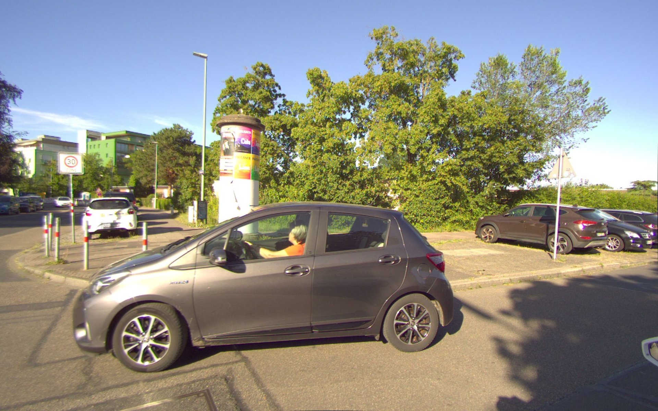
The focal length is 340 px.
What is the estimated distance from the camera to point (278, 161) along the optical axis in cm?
2176

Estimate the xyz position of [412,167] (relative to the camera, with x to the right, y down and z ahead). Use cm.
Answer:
(419, -203, 1741)

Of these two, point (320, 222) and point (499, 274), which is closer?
point (320, 222)

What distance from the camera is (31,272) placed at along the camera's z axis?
6423 mm

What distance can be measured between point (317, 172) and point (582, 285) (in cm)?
1179

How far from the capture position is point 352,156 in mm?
16615

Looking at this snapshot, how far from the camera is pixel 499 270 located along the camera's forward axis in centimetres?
753

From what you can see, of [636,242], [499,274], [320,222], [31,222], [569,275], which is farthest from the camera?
[31,222]

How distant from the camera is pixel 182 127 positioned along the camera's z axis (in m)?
54.3

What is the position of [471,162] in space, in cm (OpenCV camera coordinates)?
(724, -225, 1752)

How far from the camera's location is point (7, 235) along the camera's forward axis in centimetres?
1203

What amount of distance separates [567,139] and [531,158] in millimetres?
2033

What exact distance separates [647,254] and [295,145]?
1637 centimetres

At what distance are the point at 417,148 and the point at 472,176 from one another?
3302mm

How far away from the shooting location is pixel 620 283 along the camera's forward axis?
23.0ft

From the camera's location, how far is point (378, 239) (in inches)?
181

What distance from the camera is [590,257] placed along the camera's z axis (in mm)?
9856

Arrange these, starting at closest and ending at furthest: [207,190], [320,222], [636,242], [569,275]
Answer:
[320,222] < [569,275] < [636,242] < [207,190]

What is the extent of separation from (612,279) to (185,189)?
2490cm

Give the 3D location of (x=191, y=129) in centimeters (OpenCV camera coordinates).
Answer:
(-2212, -1184, 5337)

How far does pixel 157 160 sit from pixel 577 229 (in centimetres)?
5084

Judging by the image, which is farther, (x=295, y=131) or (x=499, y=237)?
(x=295, y=131)
